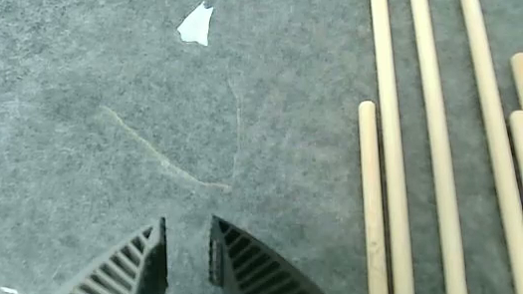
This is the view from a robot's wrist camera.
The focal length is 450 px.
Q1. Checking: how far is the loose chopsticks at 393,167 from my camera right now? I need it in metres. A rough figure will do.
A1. 0.16 m

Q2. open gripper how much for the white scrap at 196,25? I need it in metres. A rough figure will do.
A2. 0.01 m

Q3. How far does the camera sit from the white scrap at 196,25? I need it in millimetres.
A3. 178 mm

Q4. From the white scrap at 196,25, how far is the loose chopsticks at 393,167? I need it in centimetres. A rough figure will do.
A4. 9 cm

